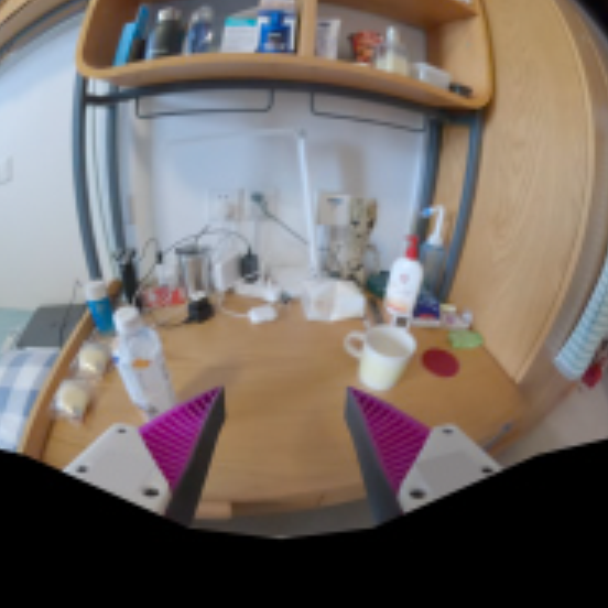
How far does the spot at 322,84 lie from the point of view of this shot (centimeters)? Digits only.
45
Now find how far the spot at 252,401 is from the red cap at 411,246. (in centimeters) Digits only. If it isn't there, say "missing".
44
Tell me the distance from the viewpoint to the spot at 328,480. (in centimeters) Digits only.
33
